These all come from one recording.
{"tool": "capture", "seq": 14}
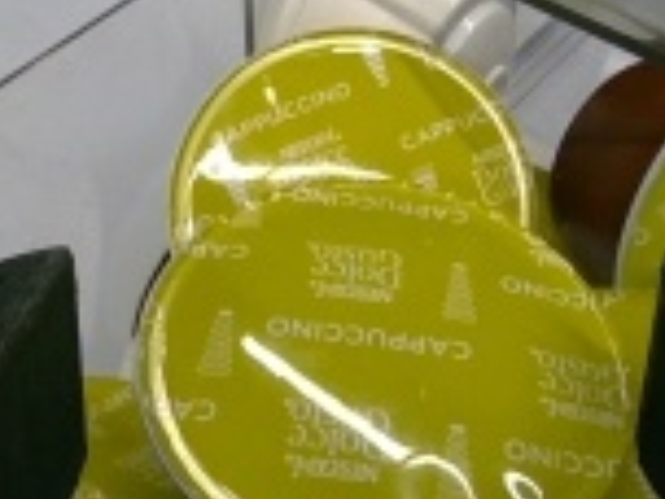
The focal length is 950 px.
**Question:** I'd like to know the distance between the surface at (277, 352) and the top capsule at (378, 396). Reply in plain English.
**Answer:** The surface at (277, 352) and the top capsule at (378, 396) are 0.012 m apart.

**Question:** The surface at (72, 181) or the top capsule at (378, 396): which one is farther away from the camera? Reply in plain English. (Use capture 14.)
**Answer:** For the surface at (72, 181) versus the top capsule at (378, 396), the deeper object is the surface at (72, 181).

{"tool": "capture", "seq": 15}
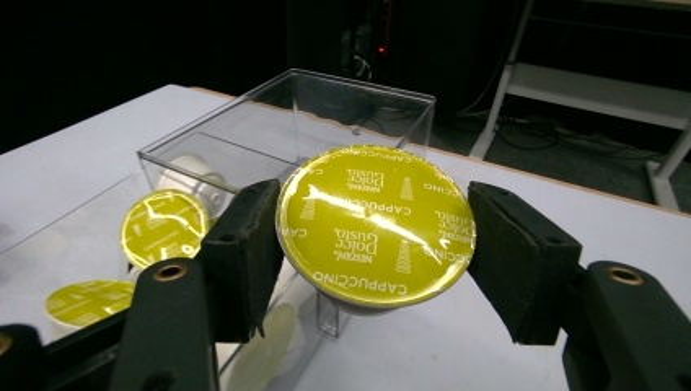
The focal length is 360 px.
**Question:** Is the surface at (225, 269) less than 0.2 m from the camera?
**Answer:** Yes

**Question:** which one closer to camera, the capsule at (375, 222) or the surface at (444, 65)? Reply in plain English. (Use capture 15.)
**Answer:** Of the capsule at (375, 222) and the surface at (444, 65), the one in front from the camera's view is the capsule at (375, 222).

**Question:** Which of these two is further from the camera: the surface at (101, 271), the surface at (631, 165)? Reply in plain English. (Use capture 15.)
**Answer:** In terms of distance to the camera, between the surface at (101, 271) and the surface at (631, 165) the larger belongs to the surface at (631, 165).

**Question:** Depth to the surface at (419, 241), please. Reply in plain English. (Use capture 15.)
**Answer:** From the lens, the surface at (419, 241) is about 0.086 m away.

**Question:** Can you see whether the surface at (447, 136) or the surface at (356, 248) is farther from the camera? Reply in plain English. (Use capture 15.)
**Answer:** Of the surface at (447, 136) and the surface at (356, 248), the more remote from the camera is the surface at (447, 136).

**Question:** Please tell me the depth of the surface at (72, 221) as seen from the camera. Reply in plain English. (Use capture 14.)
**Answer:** From where the picture was taken, the surface at (72, 221) is about 0.151 m away.

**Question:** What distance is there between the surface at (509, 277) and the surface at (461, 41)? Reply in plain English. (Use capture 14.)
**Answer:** A string stretched from the surface at (509, 277) to the surface at (461, 41) would measure 0.064 m.

